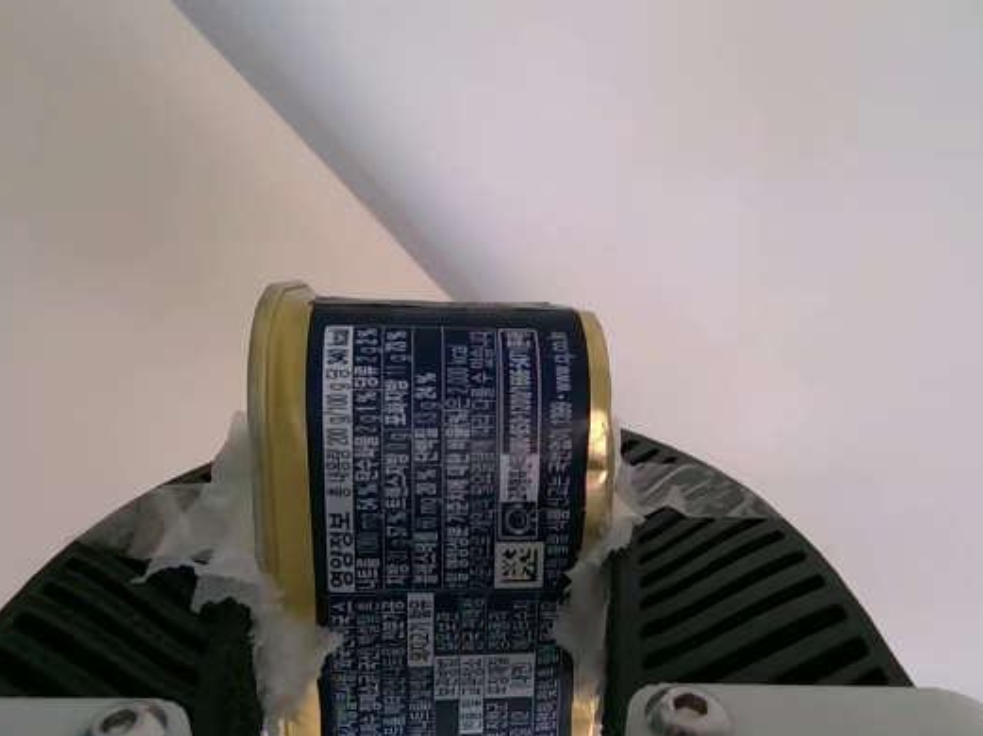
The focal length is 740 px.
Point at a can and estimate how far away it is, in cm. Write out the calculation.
Pixel: (431, 434)
Opposite edges: (277, 583), (569, 567)
Apparent span = sqrt((569 - 277)**2 + (583 - 567)**2) = 292 px
Physical span ~ 4.0 cm
Depth = focal length * physical span / apparent span = 740 * 4.0 / 292 = 10.1 cm
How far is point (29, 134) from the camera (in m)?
0.344
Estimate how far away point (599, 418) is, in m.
0.101
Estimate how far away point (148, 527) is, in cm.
10.0
